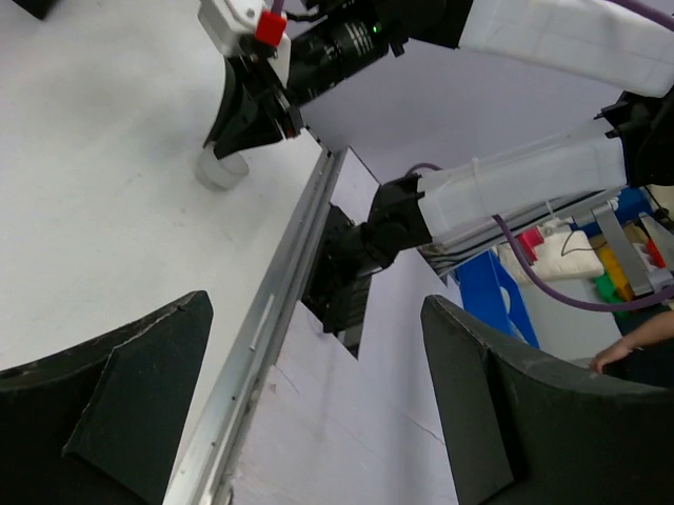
Going straight from the surface at [292, 250] to the surface at [493, 141] covers 43.8 centimetres.
The surface at [59, 441] and the surface at [322, 149] are 65.4 centimetres apart.
Comparing the surface at [59, 441] with the surface at [248, 436], the nearer to the camera is the surface at [59, 441].
